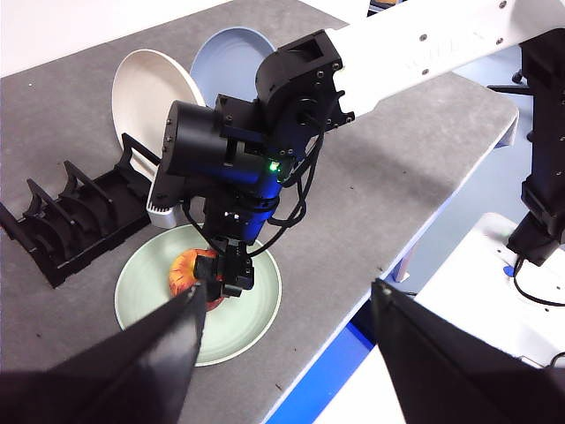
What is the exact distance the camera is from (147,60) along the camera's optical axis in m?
0.549

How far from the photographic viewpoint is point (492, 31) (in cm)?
31.4

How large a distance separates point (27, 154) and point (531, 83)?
71.2 centimetres

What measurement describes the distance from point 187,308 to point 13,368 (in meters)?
0.451

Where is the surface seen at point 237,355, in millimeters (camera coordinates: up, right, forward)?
(-163, -59, 457)

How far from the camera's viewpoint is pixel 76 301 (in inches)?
19.55

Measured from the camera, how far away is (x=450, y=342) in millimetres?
89

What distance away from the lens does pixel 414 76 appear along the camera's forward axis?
0.321 m

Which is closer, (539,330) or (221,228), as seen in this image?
(221,228)

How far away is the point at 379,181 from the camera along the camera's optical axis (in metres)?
0.698

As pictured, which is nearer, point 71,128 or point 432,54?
point 432,54

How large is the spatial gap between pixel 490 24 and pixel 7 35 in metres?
0.835

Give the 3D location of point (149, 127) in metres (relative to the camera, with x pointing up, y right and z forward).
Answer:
(0.129, -0.211, 0.609)

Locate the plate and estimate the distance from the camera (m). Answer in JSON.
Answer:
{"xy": [247, 319], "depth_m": 0.499}

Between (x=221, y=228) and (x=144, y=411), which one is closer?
(x=144, y=411)

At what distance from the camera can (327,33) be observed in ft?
0.999

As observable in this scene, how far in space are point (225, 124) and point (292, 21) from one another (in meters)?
0.864

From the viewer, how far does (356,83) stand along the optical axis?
1.027 ft
